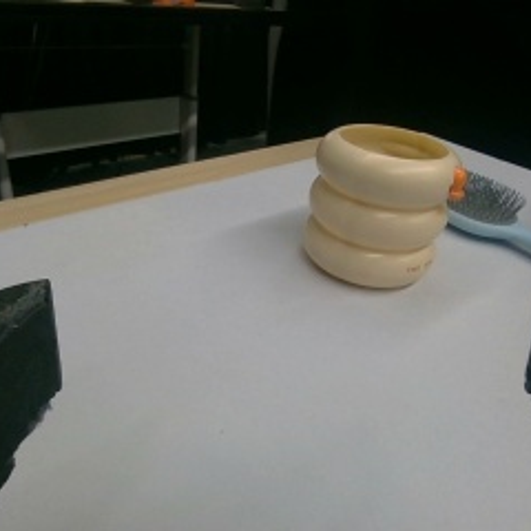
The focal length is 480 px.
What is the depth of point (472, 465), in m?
0.235
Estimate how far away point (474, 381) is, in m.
0.286
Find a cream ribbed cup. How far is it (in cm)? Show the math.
Location: (379, 193)
Edges: (310, 190), (446, 221)
Size in the image = √((446 − 310)² + (221 − 190)²) = 139 px
True size ≈ 9.8 cm
Distance from the camera = focal length × true size / size in the image = 480 × 9.8 / 139 = 33.8 cm
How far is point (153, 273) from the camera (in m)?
0.347
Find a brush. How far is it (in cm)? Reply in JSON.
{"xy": [485, 204], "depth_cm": 45.0}
